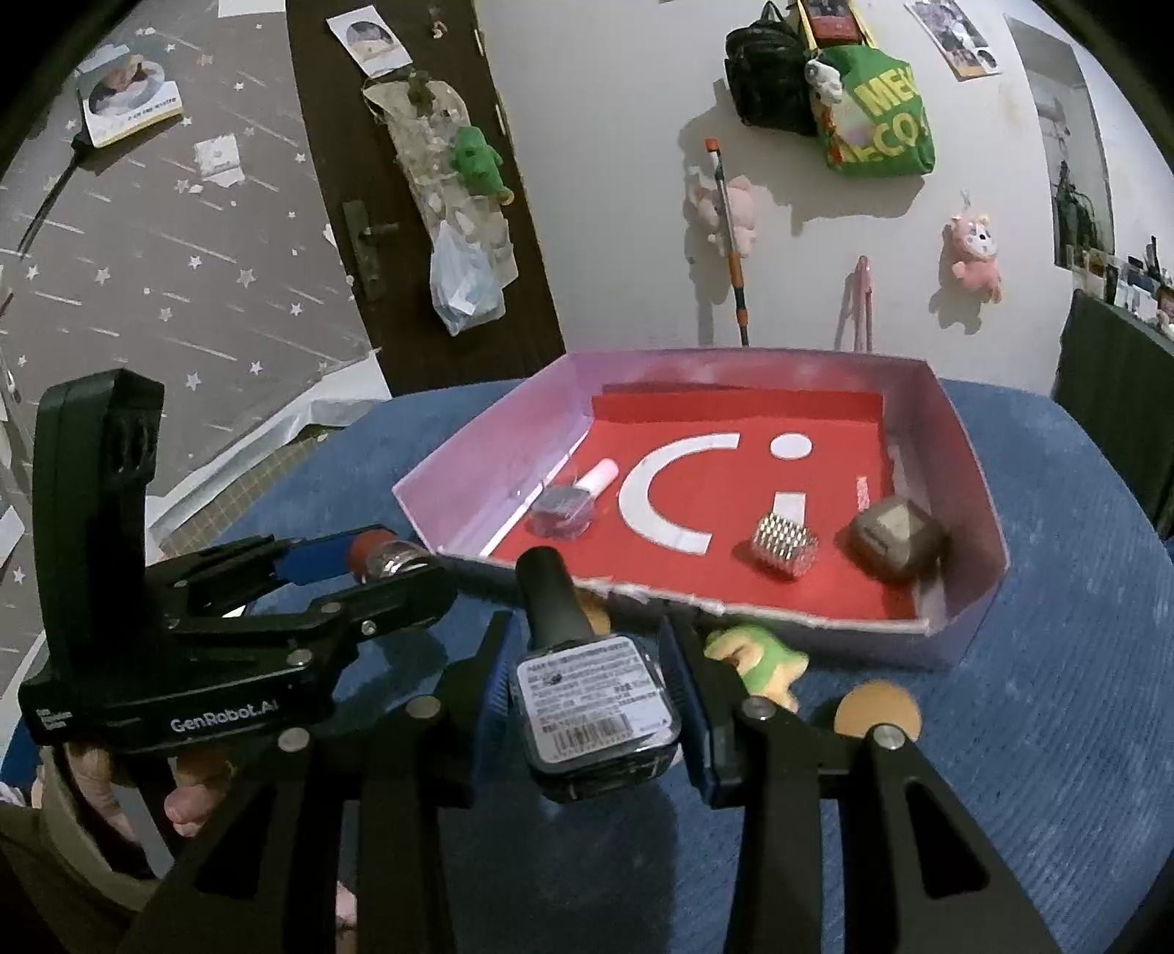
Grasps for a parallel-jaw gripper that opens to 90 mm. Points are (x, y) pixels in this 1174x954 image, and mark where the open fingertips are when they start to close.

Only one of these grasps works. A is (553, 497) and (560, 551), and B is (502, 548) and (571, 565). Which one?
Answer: A

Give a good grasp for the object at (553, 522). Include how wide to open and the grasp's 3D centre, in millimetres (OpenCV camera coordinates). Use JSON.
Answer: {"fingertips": [[526, 522], [608, 512]], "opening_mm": 57, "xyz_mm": [-15, 5, 303]}

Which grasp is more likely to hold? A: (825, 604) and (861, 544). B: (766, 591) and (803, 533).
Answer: B

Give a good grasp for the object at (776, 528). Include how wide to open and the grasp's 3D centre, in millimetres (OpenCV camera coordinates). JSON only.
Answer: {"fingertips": [[747, 542], [823, 569]], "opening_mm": 47, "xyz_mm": [107, 25, 228]}

